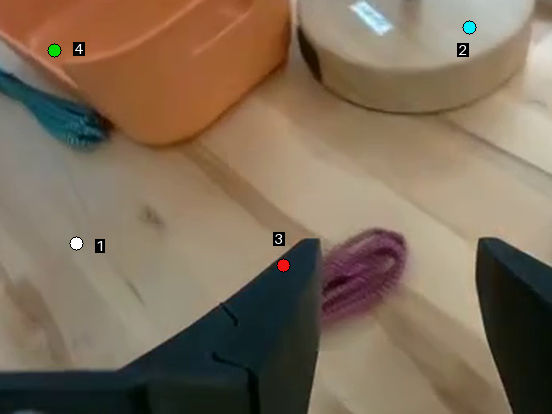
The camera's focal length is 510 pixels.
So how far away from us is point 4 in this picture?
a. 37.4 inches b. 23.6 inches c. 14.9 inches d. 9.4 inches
c.
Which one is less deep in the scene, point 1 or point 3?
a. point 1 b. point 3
b.
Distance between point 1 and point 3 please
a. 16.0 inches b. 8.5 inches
b.
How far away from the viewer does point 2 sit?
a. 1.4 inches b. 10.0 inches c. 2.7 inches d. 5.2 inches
b.
